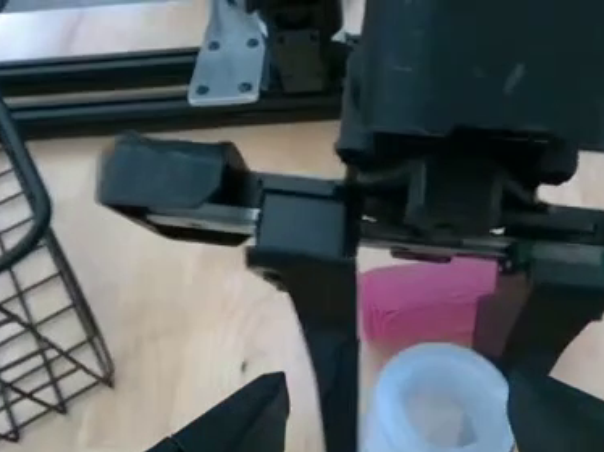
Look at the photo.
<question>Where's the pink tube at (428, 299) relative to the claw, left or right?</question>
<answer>Right</answer>
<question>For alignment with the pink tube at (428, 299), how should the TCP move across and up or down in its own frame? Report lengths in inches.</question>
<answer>1.0 inches right, 1.2 inches down</answer>
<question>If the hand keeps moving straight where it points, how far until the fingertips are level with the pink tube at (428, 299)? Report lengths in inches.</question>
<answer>5.4 inches</answer>
